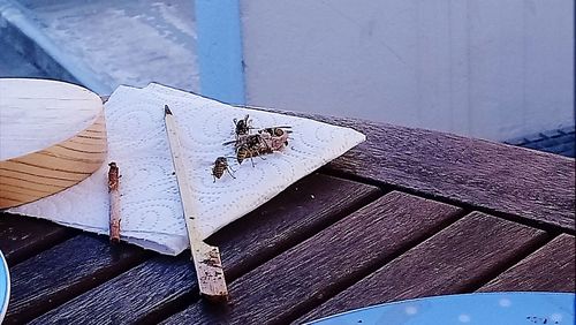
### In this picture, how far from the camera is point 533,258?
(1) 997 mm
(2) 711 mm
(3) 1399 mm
(1) 997 mm

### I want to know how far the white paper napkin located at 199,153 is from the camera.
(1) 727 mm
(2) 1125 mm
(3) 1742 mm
(2) 1125 mm

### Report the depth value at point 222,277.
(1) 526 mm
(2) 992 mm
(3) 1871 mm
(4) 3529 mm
(2) 992 mm

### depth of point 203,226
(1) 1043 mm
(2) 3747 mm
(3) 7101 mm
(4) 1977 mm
(1) 1043 mm

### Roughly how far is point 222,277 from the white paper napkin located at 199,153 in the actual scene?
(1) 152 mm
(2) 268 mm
(1) 152 mm

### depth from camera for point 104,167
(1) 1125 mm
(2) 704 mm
(1) 1125 mm

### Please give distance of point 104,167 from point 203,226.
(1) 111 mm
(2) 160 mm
(1) 111 mm

